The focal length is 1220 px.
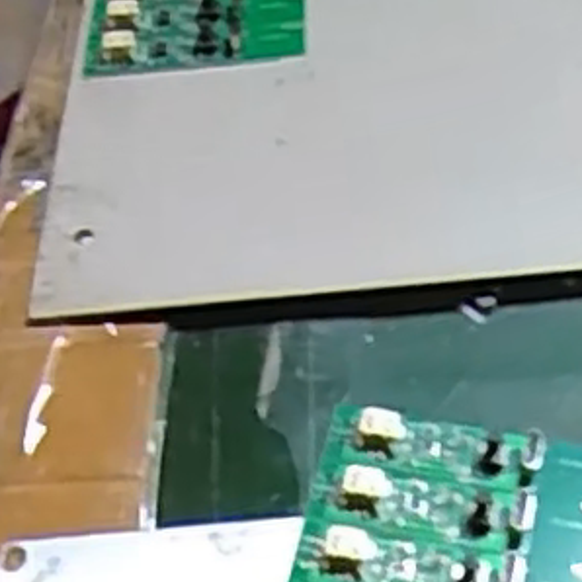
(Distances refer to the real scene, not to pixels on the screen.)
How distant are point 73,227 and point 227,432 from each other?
68 mm

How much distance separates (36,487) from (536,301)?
118 millimetres

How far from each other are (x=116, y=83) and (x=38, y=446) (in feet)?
0.363

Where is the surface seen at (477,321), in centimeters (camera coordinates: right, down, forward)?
(4.3, 0.7, 28.2)

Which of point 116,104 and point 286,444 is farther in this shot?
point 116,104

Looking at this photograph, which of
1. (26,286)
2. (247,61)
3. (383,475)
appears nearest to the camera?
(383,475)

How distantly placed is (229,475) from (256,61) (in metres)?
0.122

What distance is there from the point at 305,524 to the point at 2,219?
114 millimetres

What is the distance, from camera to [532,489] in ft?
0.814

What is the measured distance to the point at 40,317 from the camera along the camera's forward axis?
29.0 centimetres

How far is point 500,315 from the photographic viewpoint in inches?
11.10

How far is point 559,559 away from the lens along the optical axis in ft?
0.789

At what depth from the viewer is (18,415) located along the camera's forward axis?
0.906ft

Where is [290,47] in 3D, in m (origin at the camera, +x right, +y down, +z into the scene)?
(0.000, -0.067, 0.333)

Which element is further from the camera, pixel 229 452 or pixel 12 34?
pixel 12 34

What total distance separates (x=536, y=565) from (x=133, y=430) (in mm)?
92

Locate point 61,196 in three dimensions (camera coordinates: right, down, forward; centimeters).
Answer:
(-5.7, -2.4, 31.0)

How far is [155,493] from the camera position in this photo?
269 millimetres

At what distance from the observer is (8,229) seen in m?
0.308

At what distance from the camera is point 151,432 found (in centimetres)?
27.2

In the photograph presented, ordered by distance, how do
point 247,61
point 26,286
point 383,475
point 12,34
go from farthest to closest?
point 12,34
point 247,61
point 26,286
point 383,475

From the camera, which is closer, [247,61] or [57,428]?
[57,428]

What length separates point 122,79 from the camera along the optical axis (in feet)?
1.098
